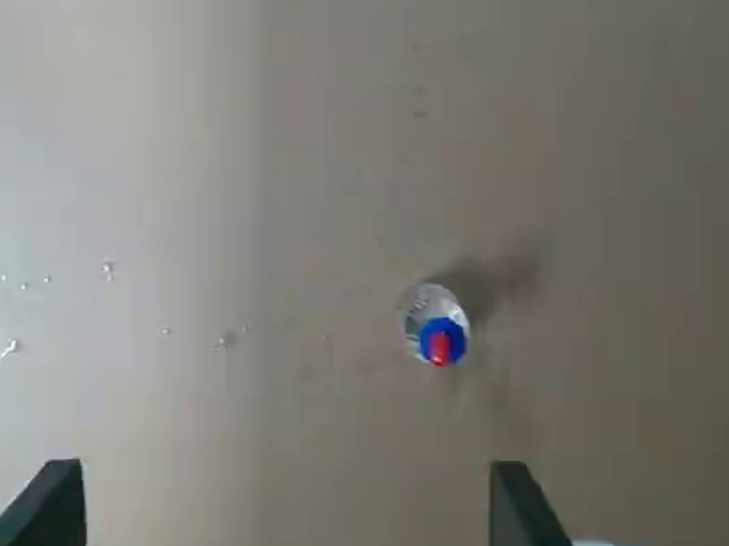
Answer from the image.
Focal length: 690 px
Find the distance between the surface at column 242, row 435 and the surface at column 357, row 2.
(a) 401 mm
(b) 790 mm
(a) 401 mm
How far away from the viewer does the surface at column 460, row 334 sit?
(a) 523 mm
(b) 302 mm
(a) 523 mm
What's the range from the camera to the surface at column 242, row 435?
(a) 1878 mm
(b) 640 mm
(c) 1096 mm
(b) 640 mm
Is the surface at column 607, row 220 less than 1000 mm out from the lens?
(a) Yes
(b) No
(a) Yes
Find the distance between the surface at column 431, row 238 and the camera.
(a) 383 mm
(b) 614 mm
(b) 614 mm
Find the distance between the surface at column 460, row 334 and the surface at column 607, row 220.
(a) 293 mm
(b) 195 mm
(b) 195 mm
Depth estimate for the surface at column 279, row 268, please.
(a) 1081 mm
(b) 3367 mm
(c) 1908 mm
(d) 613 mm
(d) 613 mm
